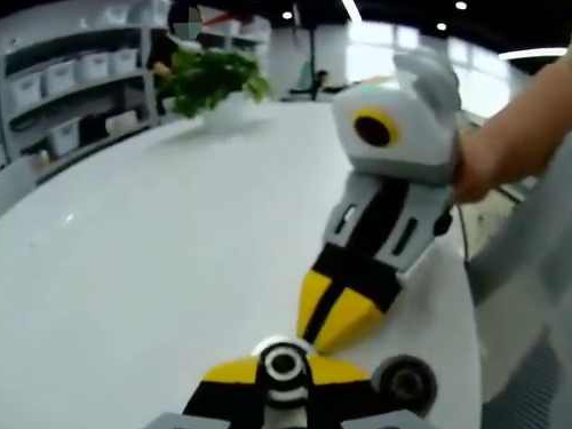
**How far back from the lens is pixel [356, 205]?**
16.6 cm

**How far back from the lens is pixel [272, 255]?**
22.3 cm

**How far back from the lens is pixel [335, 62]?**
374.5 cm

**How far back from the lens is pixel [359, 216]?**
16.0 cm

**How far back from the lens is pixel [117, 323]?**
15.0 cm

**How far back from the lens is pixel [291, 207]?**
30.0 cm

